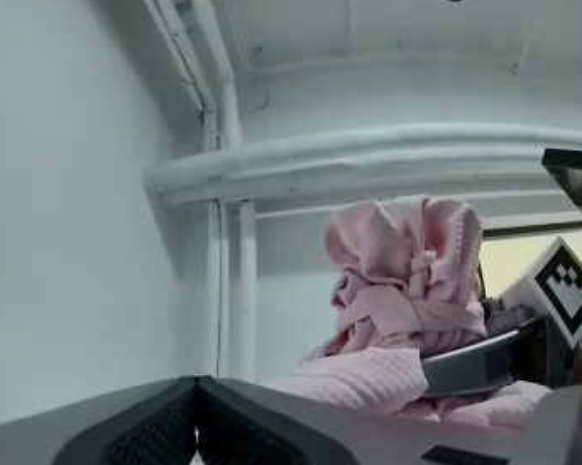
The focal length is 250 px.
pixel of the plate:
not found
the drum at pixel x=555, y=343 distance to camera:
not in the image
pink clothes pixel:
x=406, y=274
